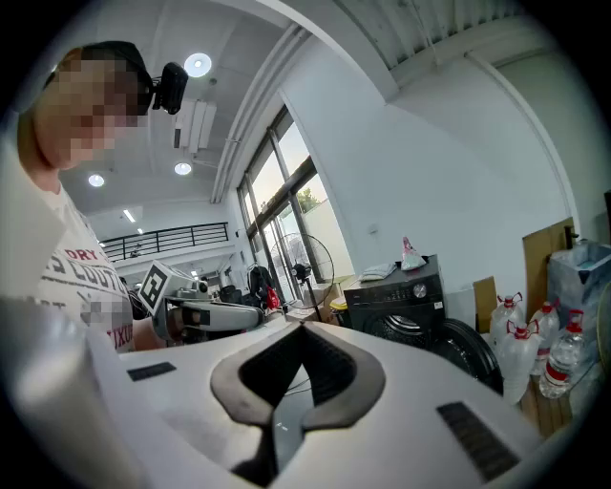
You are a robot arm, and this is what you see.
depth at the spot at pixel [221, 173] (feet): 12.8
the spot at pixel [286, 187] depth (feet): 8.7
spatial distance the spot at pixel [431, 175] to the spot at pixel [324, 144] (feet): 4.4
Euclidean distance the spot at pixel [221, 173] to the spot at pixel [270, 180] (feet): 7.0
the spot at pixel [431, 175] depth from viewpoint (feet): 3.0
